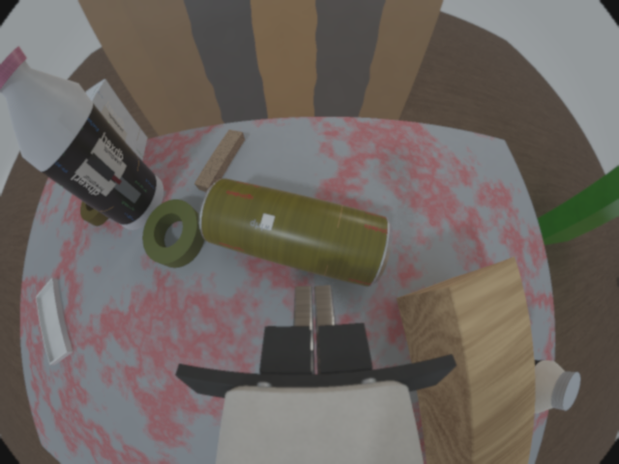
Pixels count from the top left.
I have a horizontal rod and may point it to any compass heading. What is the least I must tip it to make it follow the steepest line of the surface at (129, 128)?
90 degrees
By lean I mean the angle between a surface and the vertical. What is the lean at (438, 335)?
0 degrees
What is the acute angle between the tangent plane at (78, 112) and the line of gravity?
0 degrees
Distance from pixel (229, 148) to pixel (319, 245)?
14.5 cm
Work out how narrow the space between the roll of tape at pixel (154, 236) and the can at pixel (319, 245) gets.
1.3 cm
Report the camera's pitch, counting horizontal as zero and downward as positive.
71 degrees
